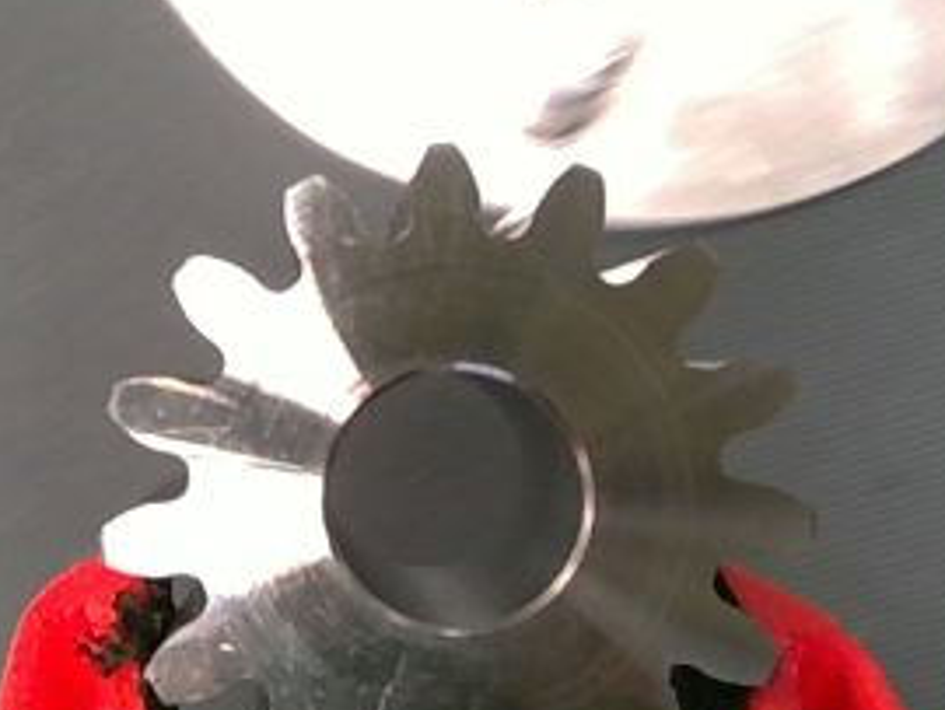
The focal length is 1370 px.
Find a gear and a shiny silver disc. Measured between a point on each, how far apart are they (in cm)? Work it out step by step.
Gear: pixel (435, 694), depth ≈ 7.8 cm
Shiny silver disc: pixel (740, 29), depth ≈ 16.1 cm
Gap in the image plane ≈ 6.9 cm
Depth gap = 16.1 − 7.8 = 8.3 cm
Distance = √(gap in the image plane² + depth gap²) = √(6.9² + 8.3²) = 10.8 cm
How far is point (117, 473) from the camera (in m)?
0.162
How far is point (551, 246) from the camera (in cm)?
8.3
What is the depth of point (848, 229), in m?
0.165
